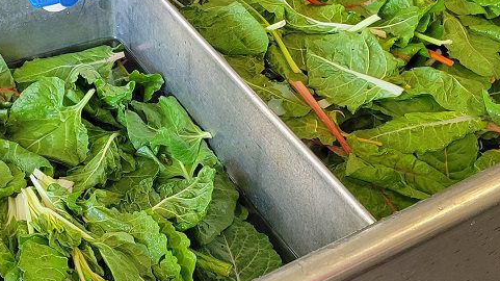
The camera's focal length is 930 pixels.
<question>depth of the green chard leaf at 422,131</question>
<answer>1.059 metres</answer>
